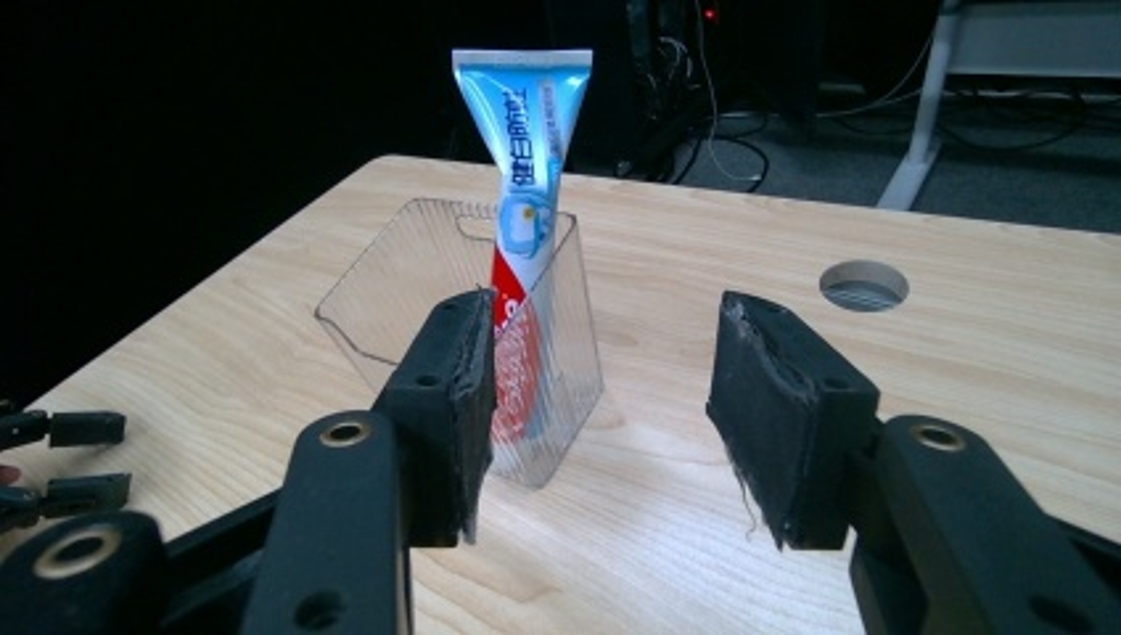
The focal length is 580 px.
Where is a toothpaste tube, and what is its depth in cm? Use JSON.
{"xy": [524, 85], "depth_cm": 24.1}
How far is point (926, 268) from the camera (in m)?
0.35
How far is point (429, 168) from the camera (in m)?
0.63
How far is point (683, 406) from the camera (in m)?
0.32
